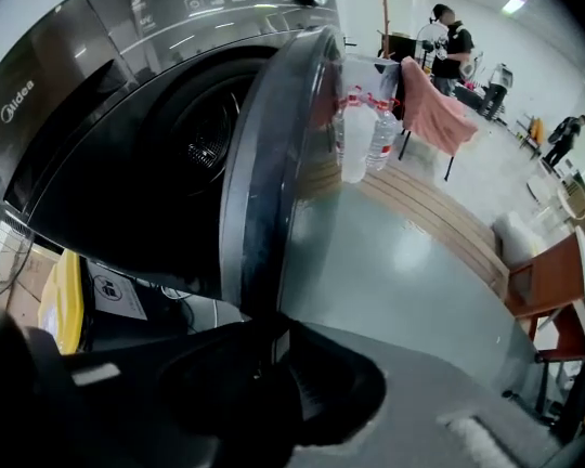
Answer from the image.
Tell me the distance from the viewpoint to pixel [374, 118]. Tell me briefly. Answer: 707 millimetres, roughly.
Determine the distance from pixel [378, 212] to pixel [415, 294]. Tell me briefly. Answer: Close to 431 millimetres.
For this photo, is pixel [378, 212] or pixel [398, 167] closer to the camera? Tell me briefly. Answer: Should be pixel [378, 212].
